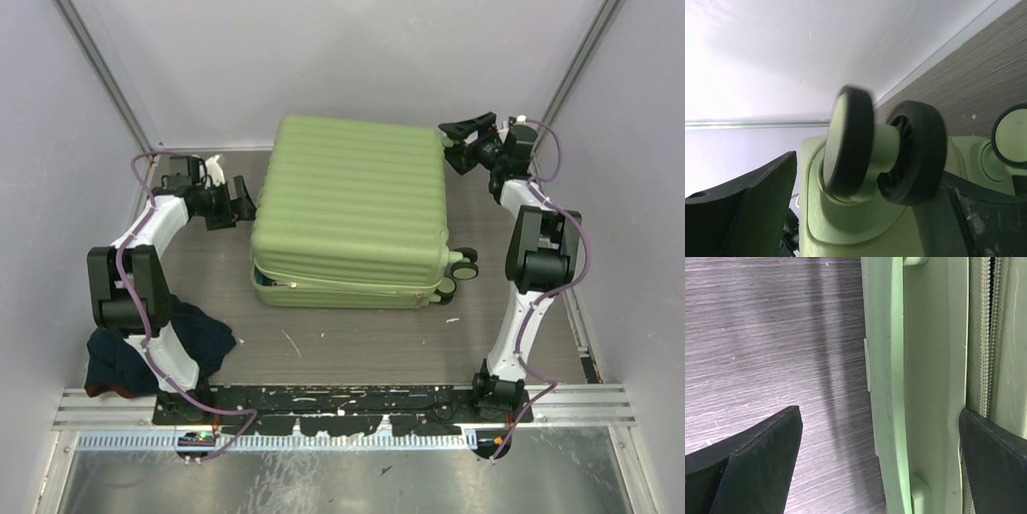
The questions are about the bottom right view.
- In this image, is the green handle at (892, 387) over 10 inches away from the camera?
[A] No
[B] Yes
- A
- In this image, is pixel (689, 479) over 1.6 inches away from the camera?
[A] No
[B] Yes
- B
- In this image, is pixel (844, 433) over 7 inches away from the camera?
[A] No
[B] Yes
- B
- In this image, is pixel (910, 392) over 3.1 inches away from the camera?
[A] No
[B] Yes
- B
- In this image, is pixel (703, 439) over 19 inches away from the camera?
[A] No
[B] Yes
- A
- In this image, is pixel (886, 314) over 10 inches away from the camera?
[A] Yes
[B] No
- B
